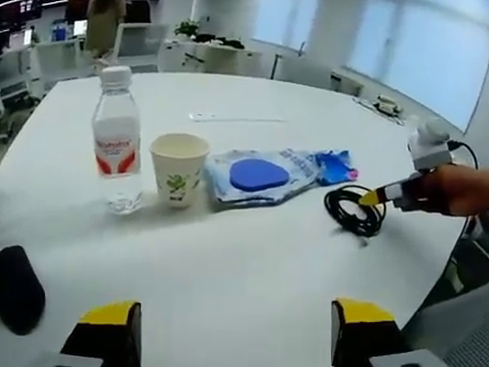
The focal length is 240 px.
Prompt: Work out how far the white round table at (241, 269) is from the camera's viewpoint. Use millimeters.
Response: 261 millimeters

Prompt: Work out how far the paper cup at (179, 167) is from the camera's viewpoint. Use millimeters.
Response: 273 millimeters

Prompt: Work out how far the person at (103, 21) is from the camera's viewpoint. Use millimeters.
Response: 1700 millimeters

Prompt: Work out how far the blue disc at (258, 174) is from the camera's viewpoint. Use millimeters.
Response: 397 millimeters

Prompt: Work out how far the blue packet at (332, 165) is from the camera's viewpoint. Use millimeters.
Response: 489 millimeters

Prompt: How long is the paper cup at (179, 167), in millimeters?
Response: 97 millimeters

